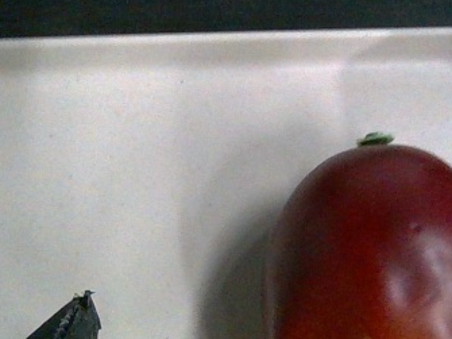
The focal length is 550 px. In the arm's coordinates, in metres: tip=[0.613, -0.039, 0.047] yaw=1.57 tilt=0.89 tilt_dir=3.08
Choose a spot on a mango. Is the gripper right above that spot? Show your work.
Mango: at (414, 330)
Spot straight below the gripper: (305, 308)
Gap right in the image: about 0.020 m
Gap up in the image: about -0.005 m
Image right, in the arm's axes = (cos(yaw), sin(yaw)) = (cos(1.57), sin(1.57)) = (0.001, 1.000)
Image up, in the arm's axes = (-sin(yaw), cos(yaw)) = (-1.000, 0.001)
Move = gap right * image right + gap up * image up = 0.020 * (0.001, 1.000) + (-0.005) * (-1.000, 0.001) = (0.005, 0.020) m
Goal = tip + move = (0.613, -0.039) + (0.005, 0.020) = (0.618, -0.019) m
Distance to move = sqrt(0.005^2 + 0.020^2) = 0.021 m
Lined up (within 0.02 m)? 0.021 >= 0.02, so no
